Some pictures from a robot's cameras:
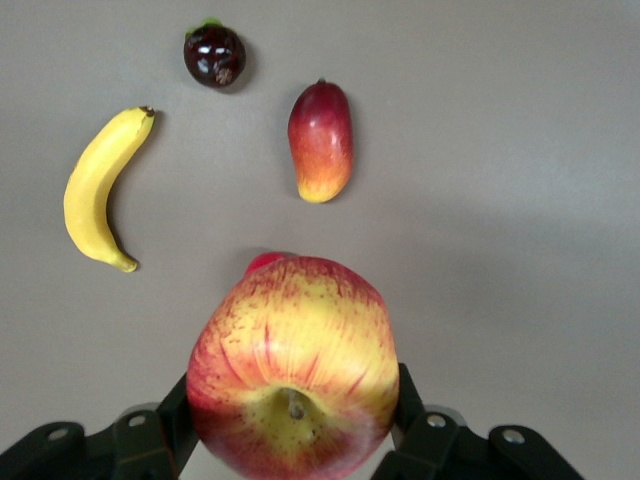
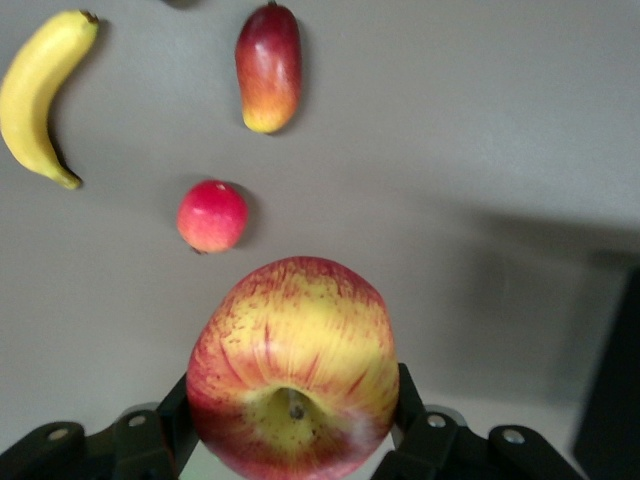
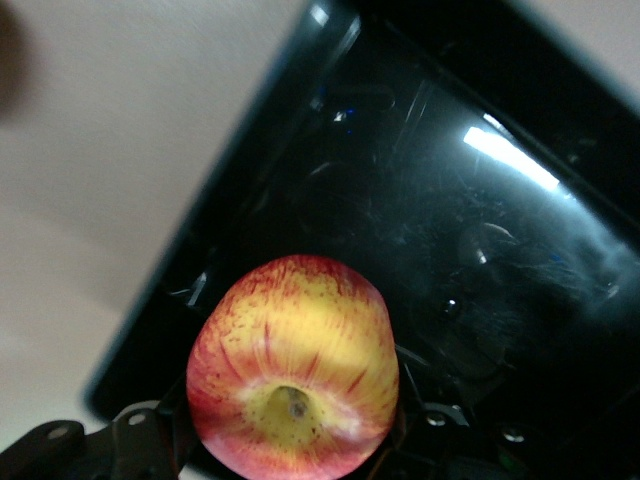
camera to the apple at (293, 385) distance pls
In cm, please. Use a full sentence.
From the viewpoint of this photo, the apple at (293, 385) is 11.5 cm away.

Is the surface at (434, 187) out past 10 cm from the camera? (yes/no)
Yes

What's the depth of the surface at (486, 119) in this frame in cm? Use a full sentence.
The range from the camera to the surface at (486, 119) is 21.6 cm.

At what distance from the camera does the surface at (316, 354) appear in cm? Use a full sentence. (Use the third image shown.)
The camera is separated from the surface at (316, 354) by 11.1 cm.

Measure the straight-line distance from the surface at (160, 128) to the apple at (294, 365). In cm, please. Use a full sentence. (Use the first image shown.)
From the surface at (160, 128) to the apple at (294, 365) it is 40.7 cm.

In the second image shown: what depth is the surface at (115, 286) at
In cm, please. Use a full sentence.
The camera sees the surface at (115, 286) at a depth of 50.8 cm.

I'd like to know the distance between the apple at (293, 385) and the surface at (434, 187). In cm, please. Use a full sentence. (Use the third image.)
The straight-line distance between the apple at (293, 385) and the surface at (434, 187) is 15.8 cm.

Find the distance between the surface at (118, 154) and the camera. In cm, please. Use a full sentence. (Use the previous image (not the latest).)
Looking through the camera, the surface at (118, 154) is about 45.6 cm away.

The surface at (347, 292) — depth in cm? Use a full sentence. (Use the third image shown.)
The surface at (347, 292) appears at a camera distance of 12.6 cm.

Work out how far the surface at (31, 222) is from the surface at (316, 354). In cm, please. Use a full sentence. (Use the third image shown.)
The direct distance between the surface at (31, 222) and the surface at (316, 354) works out to 25.3 cm.

